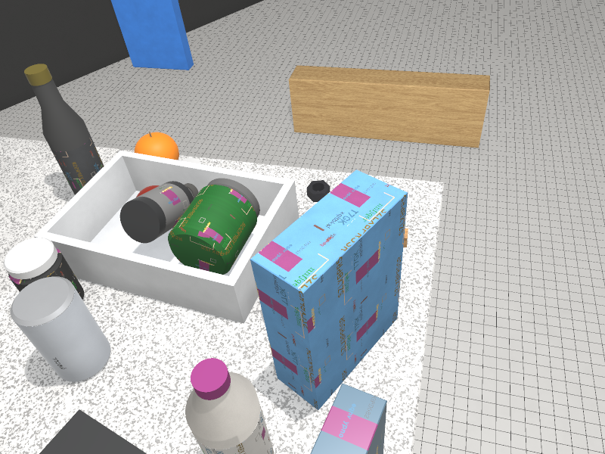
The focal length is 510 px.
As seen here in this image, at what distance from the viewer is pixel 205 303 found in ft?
2.101

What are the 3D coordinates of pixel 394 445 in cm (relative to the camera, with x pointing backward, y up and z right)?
(-51.7, -22.3, 9.4)

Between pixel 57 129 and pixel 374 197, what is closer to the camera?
pixel 374 197

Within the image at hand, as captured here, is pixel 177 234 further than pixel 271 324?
Yes

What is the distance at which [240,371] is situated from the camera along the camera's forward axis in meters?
0.592

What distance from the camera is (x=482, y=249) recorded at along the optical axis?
174.0cm

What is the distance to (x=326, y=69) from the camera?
2180 millimetres

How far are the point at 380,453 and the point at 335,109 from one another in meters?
1.899

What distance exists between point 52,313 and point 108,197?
301 millimetres

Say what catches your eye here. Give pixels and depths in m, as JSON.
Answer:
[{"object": "box", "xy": [333, 284], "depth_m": 0.443}, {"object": "bottle", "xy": [64, 131], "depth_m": 0.729}, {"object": "jar", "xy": [215, 226], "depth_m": 0.618}]

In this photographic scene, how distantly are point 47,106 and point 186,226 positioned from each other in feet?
0.956

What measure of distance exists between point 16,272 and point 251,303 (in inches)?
11.11

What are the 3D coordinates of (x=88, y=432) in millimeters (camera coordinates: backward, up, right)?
(-545, -221, -230)

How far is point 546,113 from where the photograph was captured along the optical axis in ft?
7.495

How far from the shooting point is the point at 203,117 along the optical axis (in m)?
2.501

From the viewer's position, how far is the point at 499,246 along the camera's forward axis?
5.719ft

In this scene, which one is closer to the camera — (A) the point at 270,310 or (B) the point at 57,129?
(A) the point at 270,310

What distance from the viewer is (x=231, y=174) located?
2.428 ft
